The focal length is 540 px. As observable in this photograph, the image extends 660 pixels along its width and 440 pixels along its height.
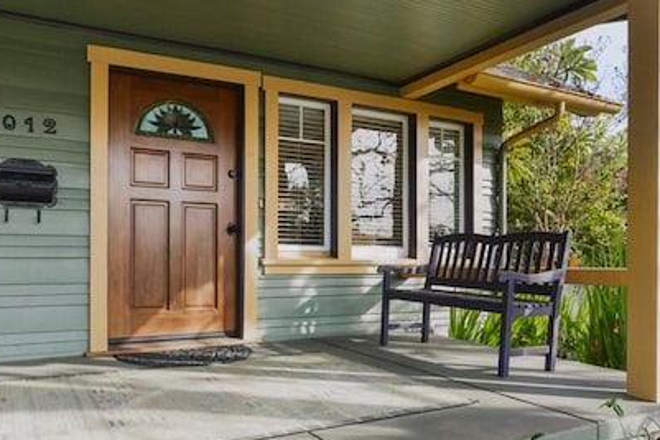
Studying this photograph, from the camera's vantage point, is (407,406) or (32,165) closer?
(407,406)

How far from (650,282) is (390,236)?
2.41 metres

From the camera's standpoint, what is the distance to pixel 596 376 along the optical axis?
307cm

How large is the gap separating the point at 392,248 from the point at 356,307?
2.22 feet

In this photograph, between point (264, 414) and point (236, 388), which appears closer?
point (264, 414)

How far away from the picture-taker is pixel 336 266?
4.40m

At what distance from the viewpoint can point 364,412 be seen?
2220 millimetres

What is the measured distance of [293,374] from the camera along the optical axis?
290 centimetres

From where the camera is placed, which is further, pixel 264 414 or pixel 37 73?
pixel 37 73

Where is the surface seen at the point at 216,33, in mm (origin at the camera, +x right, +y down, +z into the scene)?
(-789, -1263, 3735)

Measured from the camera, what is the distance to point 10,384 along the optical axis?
2.53 m

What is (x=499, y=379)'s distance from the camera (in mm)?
2925

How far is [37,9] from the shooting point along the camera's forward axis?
323 centimetres

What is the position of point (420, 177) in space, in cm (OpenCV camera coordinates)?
(78, -36, 493)

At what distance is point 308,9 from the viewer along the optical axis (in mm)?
3436

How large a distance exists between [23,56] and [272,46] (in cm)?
168

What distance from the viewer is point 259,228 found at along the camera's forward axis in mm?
4119

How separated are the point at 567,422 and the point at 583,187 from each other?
20.2 ft

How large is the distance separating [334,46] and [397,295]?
6.07 ft

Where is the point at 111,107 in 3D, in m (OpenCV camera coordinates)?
(-1.52, -0.77, 3.64)

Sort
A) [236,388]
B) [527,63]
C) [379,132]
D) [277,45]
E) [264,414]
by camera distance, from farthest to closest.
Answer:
[527,63]
[379,132]
[277,45]
[236,388]
[264,414]

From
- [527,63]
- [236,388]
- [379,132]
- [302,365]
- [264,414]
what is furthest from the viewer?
[527,63]

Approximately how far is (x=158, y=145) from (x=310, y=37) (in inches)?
51.3
